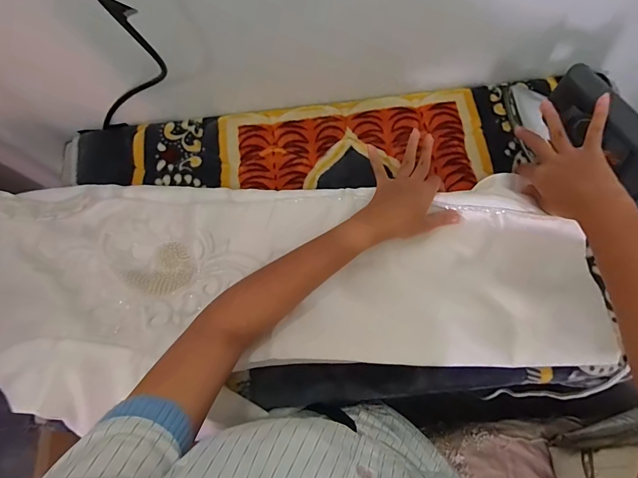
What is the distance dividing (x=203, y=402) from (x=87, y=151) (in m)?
0.439

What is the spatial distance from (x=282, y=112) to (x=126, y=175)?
23.6 cm

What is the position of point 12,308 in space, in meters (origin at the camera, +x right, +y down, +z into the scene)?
(-0.335, 0.077, 0.411)

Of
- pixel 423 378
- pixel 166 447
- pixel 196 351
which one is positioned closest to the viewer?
pixel 166 447

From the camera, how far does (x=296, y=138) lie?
526mm

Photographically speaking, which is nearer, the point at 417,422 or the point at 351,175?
the point at 351,175

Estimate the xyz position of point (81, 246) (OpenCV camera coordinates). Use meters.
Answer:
(-0.283, 0.010, 0.450)

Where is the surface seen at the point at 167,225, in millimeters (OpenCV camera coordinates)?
(-190, -16, 474)

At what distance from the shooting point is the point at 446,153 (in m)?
0.495

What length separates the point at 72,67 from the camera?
19.54 inches

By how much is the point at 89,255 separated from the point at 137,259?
0.175 feet

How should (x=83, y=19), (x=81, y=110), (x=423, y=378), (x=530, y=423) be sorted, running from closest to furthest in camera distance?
1. (x=423, y=378)
2. (x=83, y=19)
3. (x=81, y=110)
4. (x=530, y=423)

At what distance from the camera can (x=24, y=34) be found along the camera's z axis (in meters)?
0.427

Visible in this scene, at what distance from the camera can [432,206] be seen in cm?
44.1

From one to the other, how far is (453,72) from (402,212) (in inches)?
9.16

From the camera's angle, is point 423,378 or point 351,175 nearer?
point 423,378

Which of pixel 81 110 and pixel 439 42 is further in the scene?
pixel 81 110

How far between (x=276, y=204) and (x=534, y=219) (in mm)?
314

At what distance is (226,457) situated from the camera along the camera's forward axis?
238 millimetres

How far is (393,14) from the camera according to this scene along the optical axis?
448 millimetres

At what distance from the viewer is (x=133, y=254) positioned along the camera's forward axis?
45.8cm

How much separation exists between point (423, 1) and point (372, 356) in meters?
0.418

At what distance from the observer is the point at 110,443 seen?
0.236m
